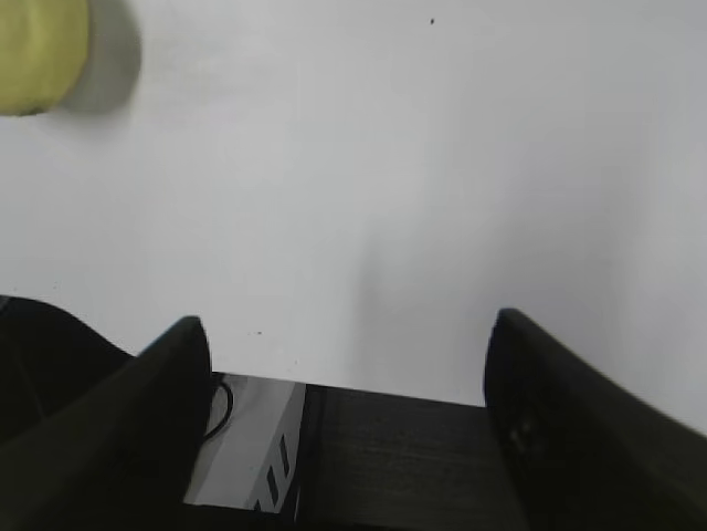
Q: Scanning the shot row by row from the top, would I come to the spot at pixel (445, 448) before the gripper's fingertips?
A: no
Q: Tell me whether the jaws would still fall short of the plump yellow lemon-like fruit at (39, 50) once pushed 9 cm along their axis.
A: yes
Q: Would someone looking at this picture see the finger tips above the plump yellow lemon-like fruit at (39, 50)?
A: no
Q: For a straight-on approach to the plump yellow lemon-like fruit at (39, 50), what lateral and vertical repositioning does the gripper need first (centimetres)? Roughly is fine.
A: 12 left; 5 up
